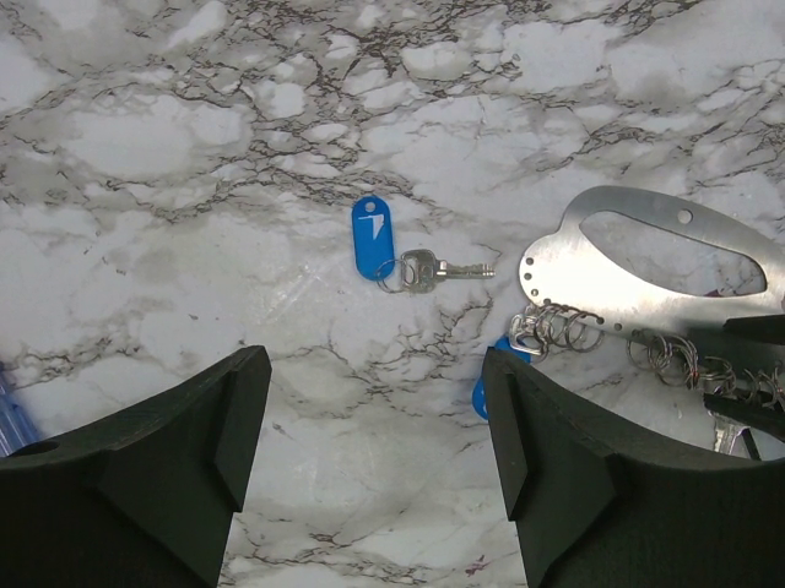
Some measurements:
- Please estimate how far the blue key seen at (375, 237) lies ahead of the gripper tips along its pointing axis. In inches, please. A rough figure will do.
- 5in along the approach axis.
